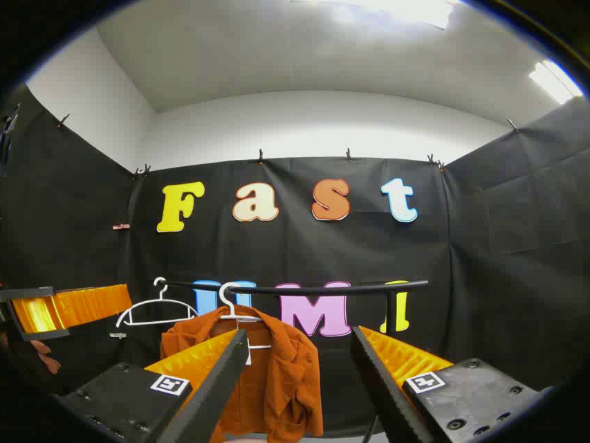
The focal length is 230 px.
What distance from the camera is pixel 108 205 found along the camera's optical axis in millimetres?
890

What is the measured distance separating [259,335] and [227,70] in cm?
230.7

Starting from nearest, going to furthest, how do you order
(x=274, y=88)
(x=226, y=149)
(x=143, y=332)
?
(x=143, y=332) < (x=226, y=149) < (x=274, y=88)

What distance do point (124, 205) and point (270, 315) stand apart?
3.549 feet

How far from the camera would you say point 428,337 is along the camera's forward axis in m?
0.773

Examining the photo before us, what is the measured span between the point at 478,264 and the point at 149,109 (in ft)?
10.256

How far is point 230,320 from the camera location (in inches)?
18.13

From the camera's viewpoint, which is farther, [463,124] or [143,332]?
[463,124]

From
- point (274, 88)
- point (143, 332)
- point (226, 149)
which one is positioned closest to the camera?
point (143, 332)

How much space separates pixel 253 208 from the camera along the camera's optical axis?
1048 mm

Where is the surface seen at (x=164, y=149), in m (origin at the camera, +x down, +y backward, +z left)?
(-0.756, -1.649, 1.178)

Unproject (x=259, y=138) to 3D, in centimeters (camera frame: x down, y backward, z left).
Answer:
(-74.7, -163.0, 28.5)

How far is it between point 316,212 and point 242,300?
22.38 inches

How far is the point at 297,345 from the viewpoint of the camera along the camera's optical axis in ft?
1.462

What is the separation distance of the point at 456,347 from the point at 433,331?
20.2 cm

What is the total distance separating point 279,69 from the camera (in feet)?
5.306

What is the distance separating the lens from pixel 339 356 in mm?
772

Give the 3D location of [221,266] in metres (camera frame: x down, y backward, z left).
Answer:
(0.225, -0.937, 0.331)

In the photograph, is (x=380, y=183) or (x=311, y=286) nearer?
(x=311, y=286)

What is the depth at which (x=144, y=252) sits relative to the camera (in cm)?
96.5

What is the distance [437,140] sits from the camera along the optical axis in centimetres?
164.0

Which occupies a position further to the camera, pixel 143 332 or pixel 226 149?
pixel 226 149

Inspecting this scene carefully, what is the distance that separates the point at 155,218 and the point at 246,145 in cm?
95.2
